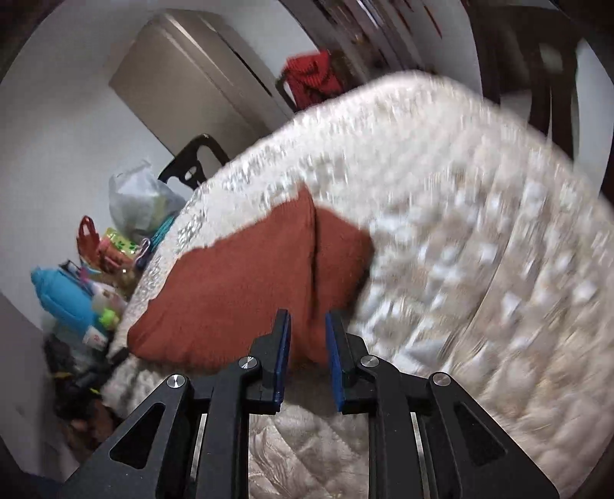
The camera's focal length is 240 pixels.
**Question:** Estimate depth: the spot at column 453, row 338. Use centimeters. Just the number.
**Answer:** 11.0

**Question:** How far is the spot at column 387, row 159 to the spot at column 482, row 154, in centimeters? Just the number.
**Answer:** 11.6

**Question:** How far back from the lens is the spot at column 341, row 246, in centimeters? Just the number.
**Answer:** 18.4

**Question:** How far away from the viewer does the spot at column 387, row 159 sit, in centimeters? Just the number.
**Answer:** 25.3

